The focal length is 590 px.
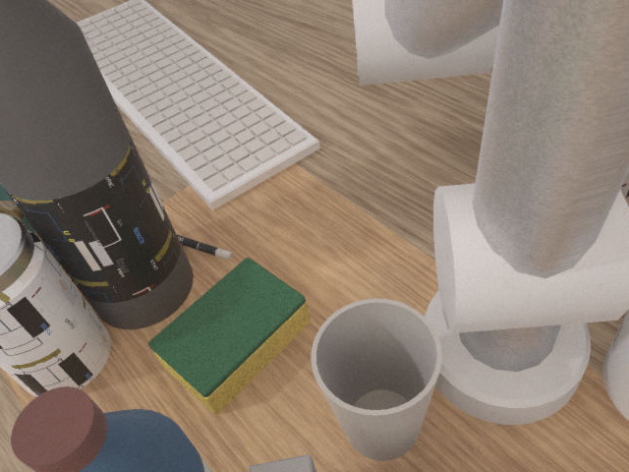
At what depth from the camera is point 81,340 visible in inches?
17.35

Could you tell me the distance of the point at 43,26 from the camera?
33.1 centimetres

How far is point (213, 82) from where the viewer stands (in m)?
0.690

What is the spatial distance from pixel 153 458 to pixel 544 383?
0.845 feet

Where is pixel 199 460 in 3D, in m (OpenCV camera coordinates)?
(-0.054, 0.106, 0.282)

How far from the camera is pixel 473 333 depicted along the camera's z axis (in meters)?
0.386

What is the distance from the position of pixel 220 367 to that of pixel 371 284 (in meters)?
0.146

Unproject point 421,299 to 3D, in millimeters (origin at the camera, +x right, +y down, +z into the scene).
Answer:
(88, 52, 481)

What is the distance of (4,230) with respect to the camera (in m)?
0.389

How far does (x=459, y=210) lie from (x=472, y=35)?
0.103 meters

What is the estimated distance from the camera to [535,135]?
0.764 ft

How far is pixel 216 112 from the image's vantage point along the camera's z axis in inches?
25.65

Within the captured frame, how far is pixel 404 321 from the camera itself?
36.7 cm

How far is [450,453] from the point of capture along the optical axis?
398 mm

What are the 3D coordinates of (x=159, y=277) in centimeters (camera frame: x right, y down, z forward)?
(-12.1, 3.3, 47.1)

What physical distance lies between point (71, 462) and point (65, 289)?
22.6 cm
